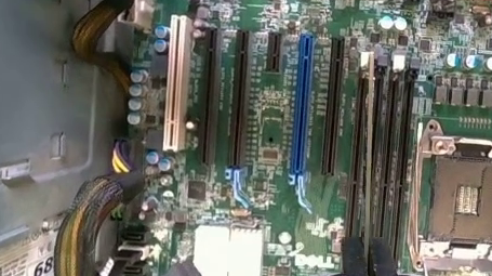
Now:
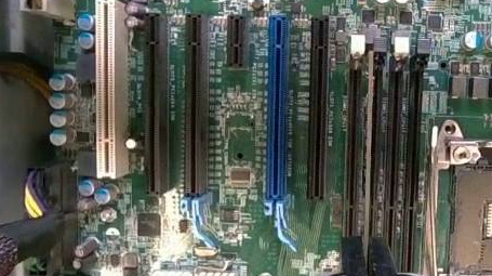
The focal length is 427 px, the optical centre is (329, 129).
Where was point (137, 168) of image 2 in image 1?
[191, 145]
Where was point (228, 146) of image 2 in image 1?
[262, 132]
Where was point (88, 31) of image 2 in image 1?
[162, 39]
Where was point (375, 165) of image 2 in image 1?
[374, 152]
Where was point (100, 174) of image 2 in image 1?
[165, 147]
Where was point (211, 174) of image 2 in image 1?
[247, 153]
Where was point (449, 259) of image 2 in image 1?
[428, 228]
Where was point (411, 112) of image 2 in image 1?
[403, 112]
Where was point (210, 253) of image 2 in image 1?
[243, 214]
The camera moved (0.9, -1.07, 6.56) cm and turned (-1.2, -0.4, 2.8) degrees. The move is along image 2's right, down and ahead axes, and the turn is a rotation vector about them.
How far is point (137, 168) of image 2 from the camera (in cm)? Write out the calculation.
Match in image 1: (191, 145)
Lens distortion: small
With the camera's turn undone = (191, 145) rotated by (1.2, 0.4, -2.8) degrees = (195, 143)
Parallax in x = 195 − 137 = 58 px
Pixels from centre = 195 − 329 = -134 px
Depth = (focal length × move right − pixels from centre × move ahead) / parallax = (427 × 0.9 − (-134) × 6.56) / 58 = (384.3 − (-879.04)) / 58 = 1263.34 / 58 = 21.8 cm
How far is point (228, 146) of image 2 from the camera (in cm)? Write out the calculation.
Match in image 1: (262, 132)
Lens distortion: small
With the camera's turn undone = (262, 132) rotated by (1.2, 0.4, -2.8) degrees = (265, 126)
Parallax in x = 265 − 228 = 37 px
Pixels from centre = 265 − 329 = -64 px
Depth = (focal length × move right − pixels from centre × move ahead) / parallax = (427 × 0.9 − (-64) × 6.56) / 37 = (384.3 − (-419.84)) / 37 = 804.14 / 37 = 21.7 cm
